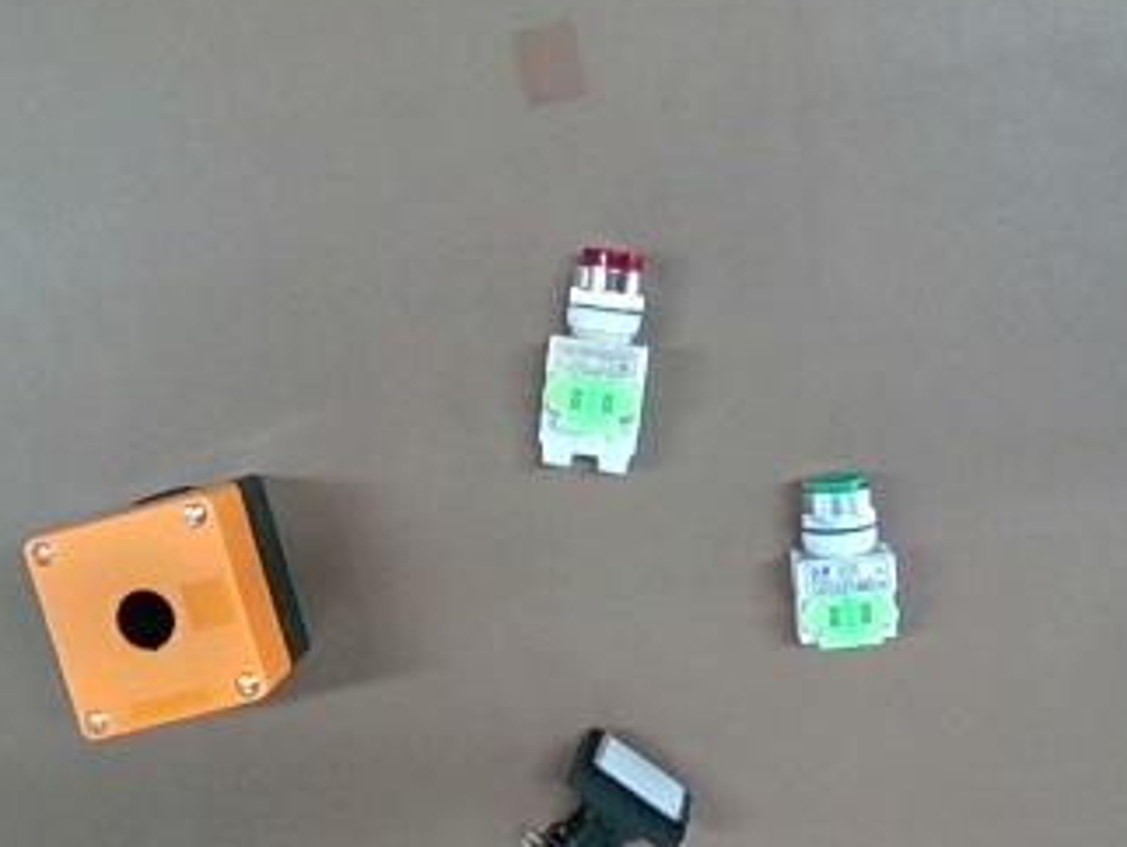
The depth of the orange box is 50.5 centimetres.
The orange box has a width of 8.8 centimetres.
